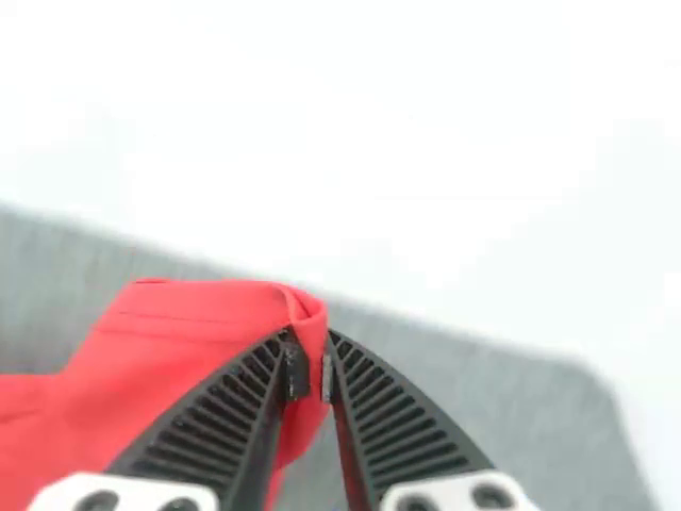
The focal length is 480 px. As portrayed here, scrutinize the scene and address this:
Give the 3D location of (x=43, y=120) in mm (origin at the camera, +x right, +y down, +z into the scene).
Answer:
(-251, -110, 391)

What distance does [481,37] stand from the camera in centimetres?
35.5

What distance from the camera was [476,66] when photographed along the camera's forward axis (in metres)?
0.368

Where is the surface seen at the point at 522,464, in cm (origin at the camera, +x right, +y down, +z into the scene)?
(16.4, 19.9, 46.0)

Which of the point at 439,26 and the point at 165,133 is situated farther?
the point at 165,133

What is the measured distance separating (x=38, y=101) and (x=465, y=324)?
18.33 inches

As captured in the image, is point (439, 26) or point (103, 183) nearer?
point (439, 26)

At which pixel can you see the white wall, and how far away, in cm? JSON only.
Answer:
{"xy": [427, 129], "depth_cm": 40.2}

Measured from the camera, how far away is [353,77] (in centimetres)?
37.7

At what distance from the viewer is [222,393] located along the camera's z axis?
0.100 meters

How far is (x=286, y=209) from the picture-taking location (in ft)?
1.500

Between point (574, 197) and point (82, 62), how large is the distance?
425 millimetres

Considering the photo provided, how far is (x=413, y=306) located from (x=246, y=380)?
443 millimetres

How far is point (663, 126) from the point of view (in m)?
0.392

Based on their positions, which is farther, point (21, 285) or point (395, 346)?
point (395, 346)

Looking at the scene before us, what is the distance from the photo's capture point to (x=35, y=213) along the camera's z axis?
443mm

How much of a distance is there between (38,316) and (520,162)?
0.416 metres

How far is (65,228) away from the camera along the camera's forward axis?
1.465 feet
